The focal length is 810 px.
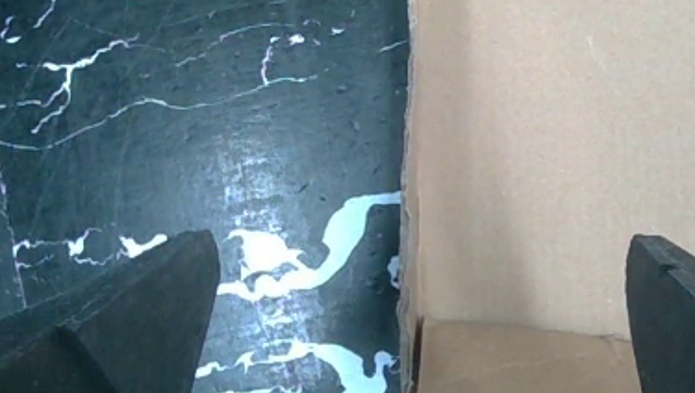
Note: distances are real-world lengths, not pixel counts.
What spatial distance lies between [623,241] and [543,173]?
34 mm

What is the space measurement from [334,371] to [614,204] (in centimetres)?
10.4

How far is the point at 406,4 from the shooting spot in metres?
0.259

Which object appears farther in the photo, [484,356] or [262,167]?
[262,167]

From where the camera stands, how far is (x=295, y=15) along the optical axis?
265 millimetres

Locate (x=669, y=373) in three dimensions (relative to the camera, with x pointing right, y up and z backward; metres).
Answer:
(0.049, -0.027, -0.117)

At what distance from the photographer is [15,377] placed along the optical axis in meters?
0.089

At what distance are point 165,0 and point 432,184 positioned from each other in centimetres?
10.6

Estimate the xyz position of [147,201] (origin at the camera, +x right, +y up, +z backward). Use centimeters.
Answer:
(-6.3, -0.1, -27.0)

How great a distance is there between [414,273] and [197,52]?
0.330ft

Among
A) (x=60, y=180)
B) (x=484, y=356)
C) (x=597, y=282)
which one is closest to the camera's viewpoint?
(x=484, y=356)

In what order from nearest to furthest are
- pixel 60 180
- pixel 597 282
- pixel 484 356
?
pixel 484 356 < pixel 597 282 < pixel 60 180

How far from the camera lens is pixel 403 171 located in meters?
0.257

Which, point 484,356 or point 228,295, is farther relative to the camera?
point 228,295

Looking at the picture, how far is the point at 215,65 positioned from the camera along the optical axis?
0.268 m

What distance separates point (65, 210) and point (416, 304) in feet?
0.385

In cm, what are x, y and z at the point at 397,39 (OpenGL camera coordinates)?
(1.7, 5.1, -26.1)

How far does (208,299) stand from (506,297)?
0.408 feet

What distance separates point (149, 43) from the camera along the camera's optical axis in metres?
0.271

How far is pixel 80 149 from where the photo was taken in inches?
10.76

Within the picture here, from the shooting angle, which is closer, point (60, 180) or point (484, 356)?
point (484, 356)

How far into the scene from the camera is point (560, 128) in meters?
0.251

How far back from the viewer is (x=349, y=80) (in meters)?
0.262
